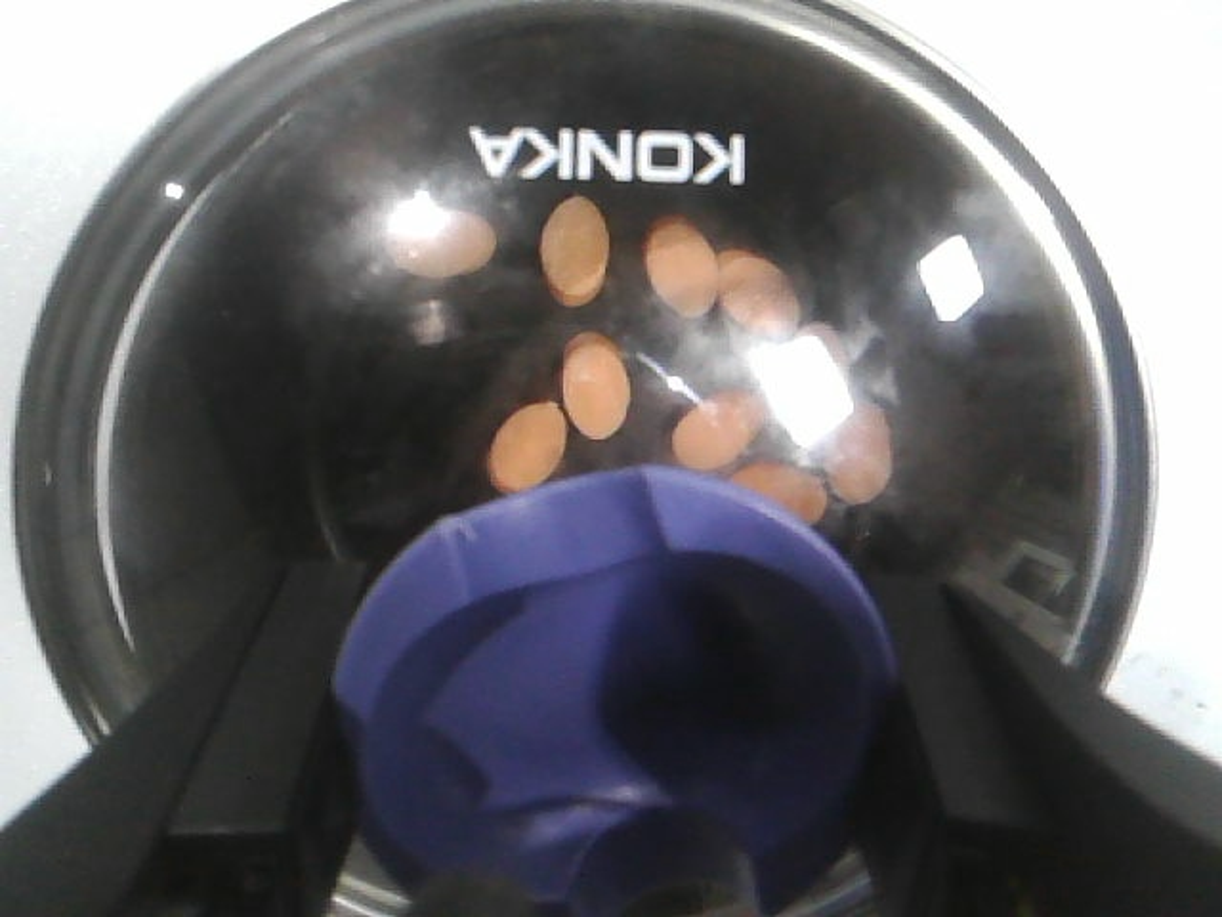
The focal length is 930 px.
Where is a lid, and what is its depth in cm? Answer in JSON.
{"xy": [461, 253], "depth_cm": 21.9}
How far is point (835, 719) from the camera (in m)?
0.093
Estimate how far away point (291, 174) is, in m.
0.198
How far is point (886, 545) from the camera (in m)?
0.229
